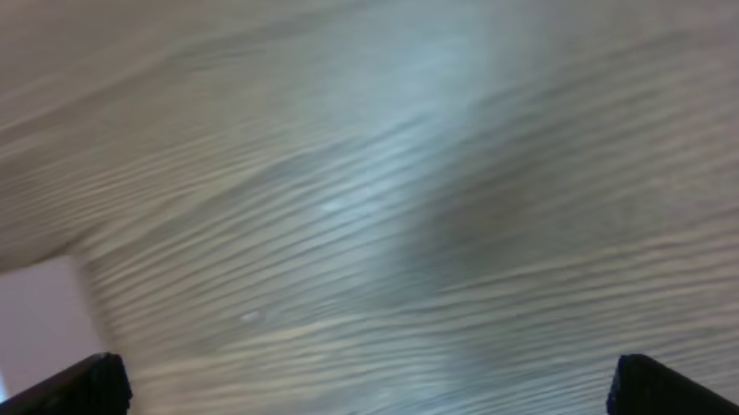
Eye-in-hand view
(1) the depth at pixel x=0, y=47 in metres?
Solution: around 0.390 metres
(2) Estimate the distance from the camera to pixel x=597, y=39. I need it in metres.
Solution: around 0.324 metres
(3) distance camera pixel x=21, y=350
I need it in metres.
Solution: around 0.328 metres
(4) The container near x=14, y=332 to pixel x=285, y=298, how far in metres?
Solution: around 0.178 metres
(5) distance from camera to the container near x=14, y=332 in metres?
Solution: around 0.327 metres
(6) What's the camera depth reading for pixel x=224, y=108 in metres?
Solution: around 0.368 metres
